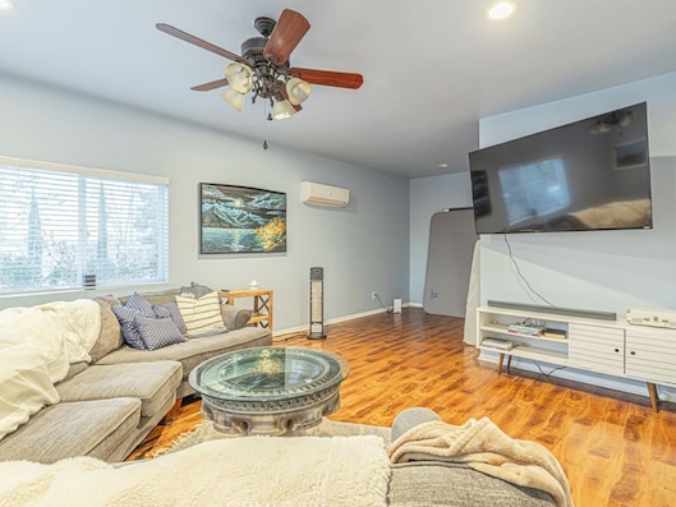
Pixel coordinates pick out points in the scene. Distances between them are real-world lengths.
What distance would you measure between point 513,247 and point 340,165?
2.98 metres

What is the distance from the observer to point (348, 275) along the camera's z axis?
571 cm

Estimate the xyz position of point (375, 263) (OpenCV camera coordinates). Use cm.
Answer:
(67, 18, 620)

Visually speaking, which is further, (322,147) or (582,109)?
(322,147)

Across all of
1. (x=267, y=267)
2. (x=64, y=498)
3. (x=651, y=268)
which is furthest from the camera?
(x=267, y=267)

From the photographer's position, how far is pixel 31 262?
298 cm

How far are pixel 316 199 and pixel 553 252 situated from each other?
3021mm

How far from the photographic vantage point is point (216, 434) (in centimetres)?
230

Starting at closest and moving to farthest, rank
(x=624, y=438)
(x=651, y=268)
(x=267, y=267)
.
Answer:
1. (x=624, y=438)
2. (x=651, y=268)
3. (x=267, y=267)

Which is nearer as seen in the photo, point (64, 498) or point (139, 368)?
point (64, 498)

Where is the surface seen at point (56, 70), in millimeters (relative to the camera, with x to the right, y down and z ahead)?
(-2111, -1380, 2719)

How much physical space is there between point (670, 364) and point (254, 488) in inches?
121

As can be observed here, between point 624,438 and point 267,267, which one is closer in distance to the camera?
point 624,438

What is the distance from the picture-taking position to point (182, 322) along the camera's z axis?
3.09 metres

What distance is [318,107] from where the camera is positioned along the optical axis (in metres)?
3.33

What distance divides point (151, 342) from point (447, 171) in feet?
17.5

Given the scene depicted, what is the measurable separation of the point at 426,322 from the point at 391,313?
852 mm

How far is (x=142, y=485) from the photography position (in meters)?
0.59

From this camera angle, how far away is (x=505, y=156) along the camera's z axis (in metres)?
3.05

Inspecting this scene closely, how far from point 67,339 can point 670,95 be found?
15.3ft

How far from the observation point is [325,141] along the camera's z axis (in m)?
4.42

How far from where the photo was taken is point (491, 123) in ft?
11.6

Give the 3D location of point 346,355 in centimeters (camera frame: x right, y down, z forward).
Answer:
(11, 114, 395)
